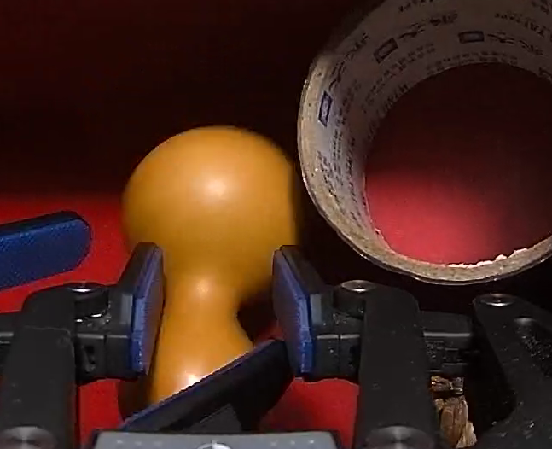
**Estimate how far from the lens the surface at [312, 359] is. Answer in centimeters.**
Roughly 10.2 cm from the viewpoint.

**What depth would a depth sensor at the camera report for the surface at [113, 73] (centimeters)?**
Around 22.3 cm.

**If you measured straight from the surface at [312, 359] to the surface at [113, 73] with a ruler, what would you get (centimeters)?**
The distance is about 15.7 cm.

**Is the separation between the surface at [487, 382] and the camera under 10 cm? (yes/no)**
yes

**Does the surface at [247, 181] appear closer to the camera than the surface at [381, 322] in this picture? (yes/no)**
no

